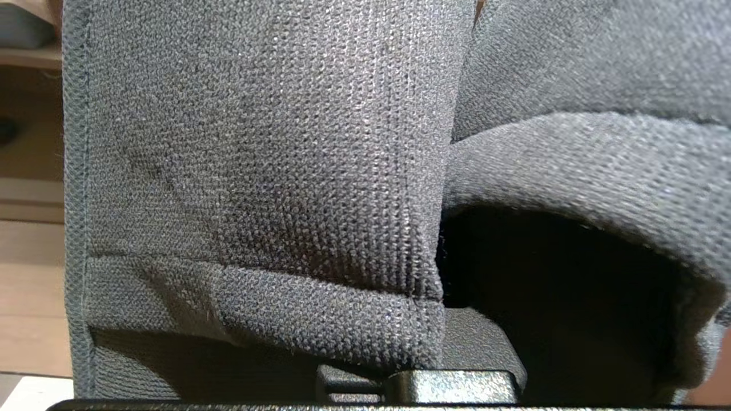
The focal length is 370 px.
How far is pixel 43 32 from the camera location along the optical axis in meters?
0.666

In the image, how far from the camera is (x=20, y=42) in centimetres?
64.9

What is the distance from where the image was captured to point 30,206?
0.864 meters

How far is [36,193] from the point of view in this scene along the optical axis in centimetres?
88.7

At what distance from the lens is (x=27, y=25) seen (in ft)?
2.113

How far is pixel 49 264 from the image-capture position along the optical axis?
836mm

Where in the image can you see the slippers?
(257, 170)

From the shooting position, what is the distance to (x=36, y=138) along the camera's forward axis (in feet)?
3.391
